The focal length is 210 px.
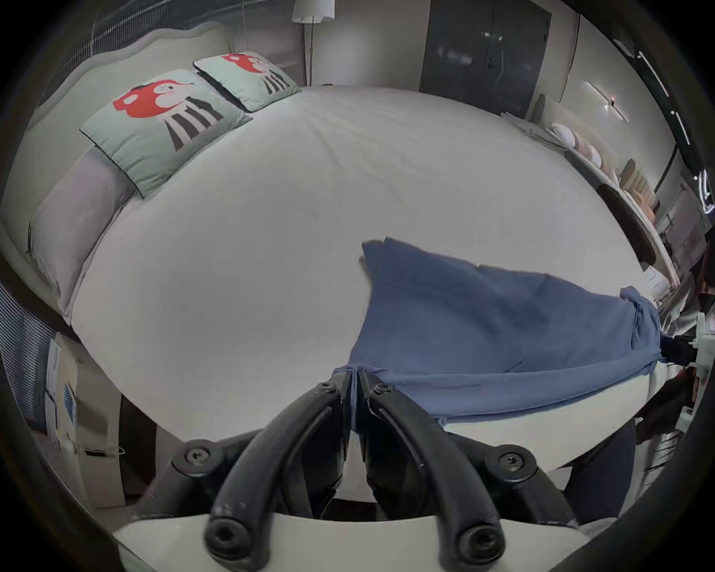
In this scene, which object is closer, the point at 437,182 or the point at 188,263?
the point at 188,263

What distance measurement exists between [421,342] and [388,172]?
243 mm

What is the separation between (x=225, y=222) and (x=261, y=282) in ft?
0.390

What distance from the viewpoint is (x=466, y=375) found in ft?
0.481

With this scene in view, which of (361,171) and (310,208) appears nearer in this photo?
(310,208)

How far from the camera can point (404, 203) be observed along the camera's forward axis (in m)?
0.243

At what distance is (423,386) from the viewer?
0.468 feet

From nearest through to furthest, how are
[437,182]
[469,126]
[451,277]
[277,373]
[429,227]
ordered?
[277,373], [451,277], [429,227], [437,182], [469,126]

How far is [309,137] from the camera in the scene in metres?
0.355

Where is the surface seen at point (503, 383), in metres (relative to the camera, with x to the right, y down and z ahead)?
(0.124, 0.084, 0.140)

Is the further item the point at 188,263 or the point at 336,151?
the point at 336,151

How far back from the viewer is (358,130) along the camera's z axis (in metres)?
0.373

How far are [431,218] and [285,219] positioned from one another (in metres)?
0.170

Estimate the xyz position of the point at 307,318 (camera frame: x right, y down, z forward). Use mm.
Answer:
(-43, 28, 175)

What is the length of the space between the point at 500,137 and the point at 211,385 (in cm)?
89.8

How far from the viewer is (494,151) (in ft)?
1.275

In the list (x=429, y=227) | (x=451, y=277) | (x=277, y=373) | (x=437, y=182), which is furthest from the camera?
(x=437, y=182)

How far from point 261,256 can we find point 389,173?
0.696ft

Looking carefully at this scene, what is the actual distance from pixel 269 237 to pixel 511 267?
27.5 cm

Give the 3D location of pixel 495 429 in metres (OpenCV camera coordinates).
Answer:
(0.115, 0.121, 0.126)

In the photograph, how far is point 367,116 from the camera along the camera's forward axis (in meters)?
0.439

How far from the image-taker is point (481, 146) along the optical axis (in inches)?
15.28

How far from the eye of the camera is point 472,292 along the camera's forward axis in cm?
18.0
